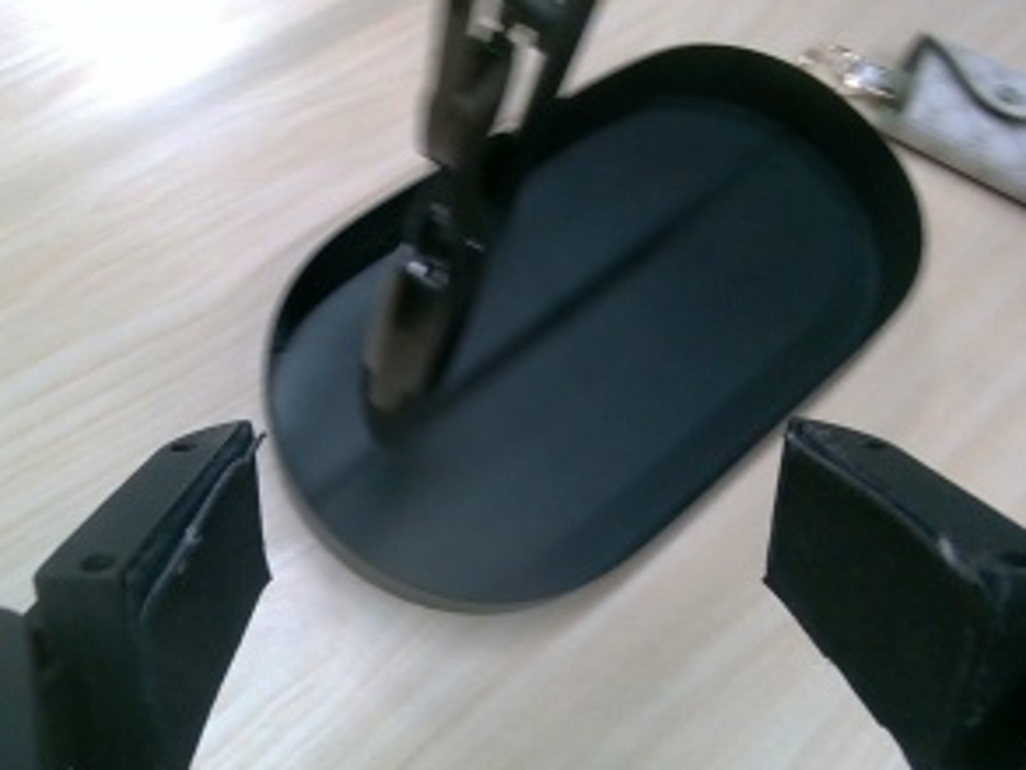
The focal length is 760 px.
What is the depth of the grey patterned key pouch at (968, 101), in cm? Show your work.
Actual size ≈ 5.5 cm
Endpoints: (939, 160), (989, 60)
Size in pixels = √((989 - 939)² + (160 - 60)²) = 112 px
Depth = focal length × actual size / size in pixels = 760 × 5.5 / 112 = 37.3 cm
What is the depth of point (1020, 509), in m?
0.303
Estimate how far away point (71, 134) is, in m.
0.305
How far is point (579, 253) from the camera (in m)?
0.316
